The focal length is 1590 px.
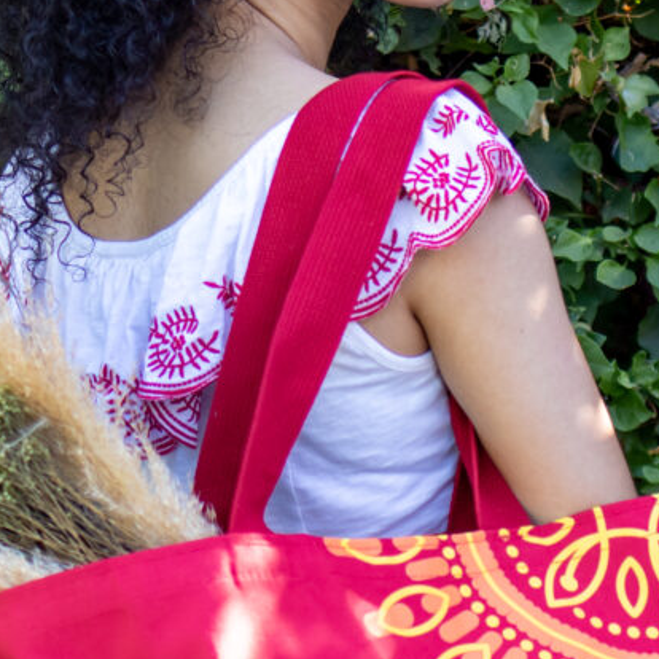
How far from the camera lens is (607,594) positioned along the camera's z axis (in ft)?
4.42

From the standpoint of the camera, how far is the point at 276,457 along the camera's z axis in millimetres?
1404

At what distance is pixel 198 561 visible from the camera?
1263 millimetres

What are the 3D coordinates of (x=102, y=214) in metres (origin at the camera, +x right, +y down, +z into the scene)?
(-0.26, -0.13, 1.77)

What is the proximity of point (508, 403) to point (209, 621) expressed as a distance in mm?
393

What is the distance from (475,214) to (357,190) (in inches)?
4.4

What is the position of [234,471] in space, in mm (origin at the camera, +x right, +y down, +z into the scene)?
(-91, 136, 1519)

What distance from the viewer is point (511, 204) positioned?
1.50 meters

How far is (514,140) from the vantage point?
7.77 ft

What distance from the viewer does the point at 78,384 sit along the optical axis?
1329 mm

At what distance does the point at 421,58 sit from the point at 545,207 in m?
0.92

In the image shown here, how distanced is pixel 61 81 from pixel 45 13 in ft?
0.36

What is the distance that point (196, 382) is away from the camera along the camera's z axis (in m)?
1.59

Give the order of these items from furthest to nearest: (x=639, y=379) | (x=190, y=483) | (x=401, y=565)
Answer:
(x=639, y=379), (x=190, y=483), (x=401, y=565)

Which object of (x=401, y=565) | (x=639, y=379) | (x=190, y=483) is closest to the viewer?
(x=401, y=565)

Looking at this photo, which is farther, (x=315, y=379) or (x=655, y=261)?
(x=655, y=261)

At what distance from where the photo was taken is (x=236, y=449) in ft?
4.95

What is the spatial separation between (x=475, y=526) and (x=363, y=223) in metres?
0.39

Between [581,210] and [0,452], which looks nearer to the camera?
[0,452]

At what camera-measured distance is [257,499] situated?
1385 mm

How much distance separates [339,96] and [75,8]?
1.59ft

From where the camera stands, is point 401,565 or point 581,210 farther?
point 581,210

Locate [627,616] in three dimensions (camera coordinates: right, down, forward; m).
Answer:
(0.25, 0.24, 1.35)
